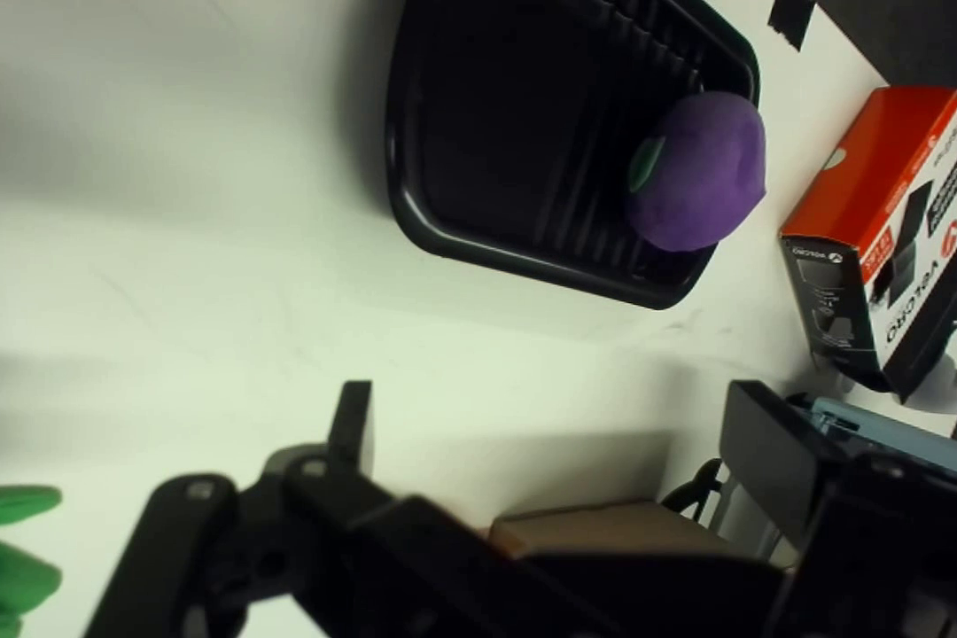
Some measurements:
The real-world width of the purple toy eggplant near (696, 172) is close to 7 cm.
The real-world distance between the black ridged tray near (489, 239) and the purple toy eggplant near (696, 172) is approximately 12 cm.
